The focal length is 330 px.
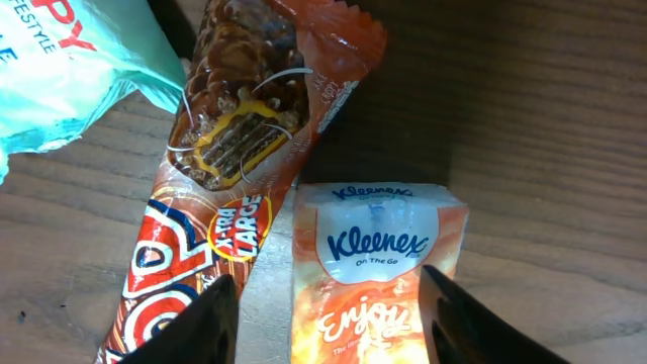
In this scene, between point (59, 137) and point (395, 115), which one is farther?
point (395, 115)

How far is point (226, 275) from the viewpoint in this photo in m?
0.097

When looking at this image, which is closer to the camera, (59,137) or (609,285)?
(59,137)

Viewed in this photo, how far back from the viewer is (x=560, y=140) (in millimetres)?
117

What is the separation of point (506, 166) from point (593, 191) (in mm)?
38

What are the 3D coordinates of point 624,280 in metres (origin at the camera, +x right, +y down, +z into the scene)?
(0.129, 0.042, 0.138)

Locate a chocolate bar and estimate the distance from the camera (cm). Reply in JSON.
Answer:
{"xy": [234, 172], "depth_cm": 9.1}

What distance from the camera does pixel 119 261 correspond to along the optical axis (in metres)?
0.127

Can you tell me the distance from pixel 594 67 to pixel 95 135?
6.72 inches

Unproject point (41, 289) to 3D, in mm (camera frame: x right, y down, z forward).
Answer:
(-112, 44, 130)

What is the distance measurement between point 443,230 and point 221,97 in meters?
0.073

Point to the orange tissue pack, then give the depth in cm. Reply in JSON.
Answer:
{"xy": [374, 254], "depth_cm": 9.6}

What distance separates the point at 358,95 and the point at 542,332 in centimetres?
13.5

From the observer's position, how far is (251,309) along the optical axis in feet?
0.447

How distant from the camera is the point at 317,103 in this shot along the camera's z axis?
3.46 inches

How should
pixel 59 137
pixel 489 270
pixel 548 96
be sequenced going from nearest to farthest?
pixel 59 137, pixel 548 96, pixel 489 270

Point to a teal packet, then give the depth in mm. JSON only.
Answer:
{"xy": [71, 71], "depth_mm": 75}

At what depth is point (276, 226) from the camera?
0.408 ft

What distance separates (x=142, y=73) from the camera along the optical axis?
0.084m

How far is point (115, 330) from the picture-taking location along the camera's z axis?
106 millimetres
